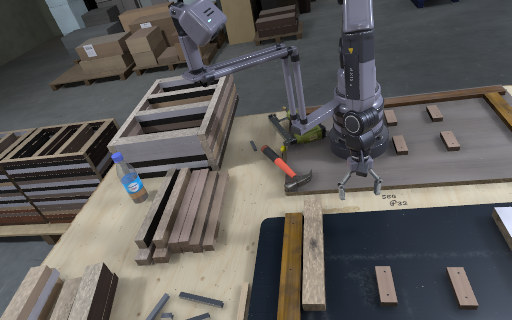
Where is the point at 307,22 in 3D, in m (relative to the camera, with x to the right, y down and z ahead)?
(0.789, -2.107, 5.088)

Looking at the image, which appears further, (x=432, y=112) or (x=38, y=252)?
(x=38, y=252)

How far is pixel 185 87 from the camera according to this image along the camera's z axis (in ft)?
5.399

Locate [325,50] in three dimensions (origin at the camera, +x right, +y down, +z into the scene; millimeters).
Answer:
(850, -1339, 4060)

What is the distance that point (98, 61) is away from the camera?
4.779 meters

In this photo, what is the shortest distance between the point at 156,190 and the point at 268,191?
44.0 centimetres

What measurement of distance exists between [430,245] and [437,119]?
565 millimetres

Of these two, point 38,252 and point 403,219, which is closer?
point 403,219

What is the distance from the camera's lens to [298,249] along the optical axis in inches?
34.38

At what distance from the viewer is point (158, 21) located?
4.800 m

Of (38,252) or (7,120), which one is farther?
(7,120)

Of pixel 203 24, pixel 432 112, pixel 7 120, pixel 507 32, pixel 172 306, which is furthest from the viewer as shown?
pixel 7 120

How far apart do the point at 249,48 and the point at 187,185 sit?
153.10 inches

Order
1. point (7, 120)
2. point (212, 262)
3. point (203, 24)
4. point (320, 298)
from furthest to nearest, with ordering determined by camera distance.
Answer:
point (7, 120) > point (212, 262) > point (320, 298) > point (203, 24)

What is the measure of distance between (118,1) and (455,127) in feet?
21.394

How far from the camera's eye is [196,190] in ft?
3.706

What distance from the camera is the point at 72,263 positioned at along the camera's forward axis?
105.0 centimetres

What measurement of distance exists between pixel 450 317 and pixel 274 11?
15.374ft

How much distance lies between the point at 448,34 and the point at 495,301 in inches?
150.20

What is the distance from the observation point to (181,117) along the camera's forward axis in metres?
1.378

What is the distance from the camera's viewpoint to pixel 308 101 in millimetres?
3152

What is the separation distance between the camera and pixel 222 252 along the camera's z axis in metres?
0.962

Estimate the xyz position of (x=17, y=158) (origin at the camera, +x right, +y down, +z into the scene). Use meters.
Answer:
(-1.399, -0.009, 1.948)
